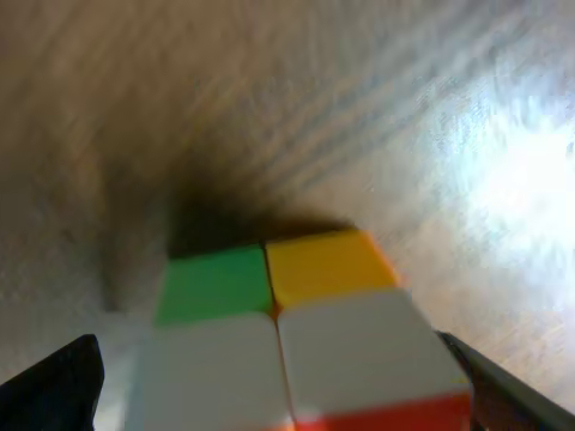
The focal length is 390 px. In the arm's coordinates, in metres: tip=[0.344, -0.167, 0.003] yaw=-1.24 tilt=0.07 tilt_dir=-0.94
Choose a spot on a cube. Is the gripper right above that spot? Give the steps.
Cube: at (374, 372)
Going straight down, the gripper lands at: (251, 322)
Offset right in the image ≈ 0.017 m
Offset up in the image ≈ 0.023 m, after correcting for the viewing angle (in raw pixels, the point is below the landing spot)
Image right, in the arm's axes = (cos(yaw), sin(yaw)) = (cos(-1.24), sin(-1.24)) = (0.325, -0.946)
Image up, in the arm's axes = (-sin(yaw), cos(yaw)) = (0.946, 0.325)
Move = offset right × image right + offset up × image up = 0.017 × (0.325, -0.946) + 0.023 × (0.946, 0.325) = (0.027, -0.009) m
Goal = tip + move = (0.344, -0.167) + (0.027, -0.009) = (0.371, -0.176) m
Distance to move = √(0.027² + (-0.009)²) = 0.028 m
Lined up (within 0.02 m)? 0.028 ≥ 0.02, so no
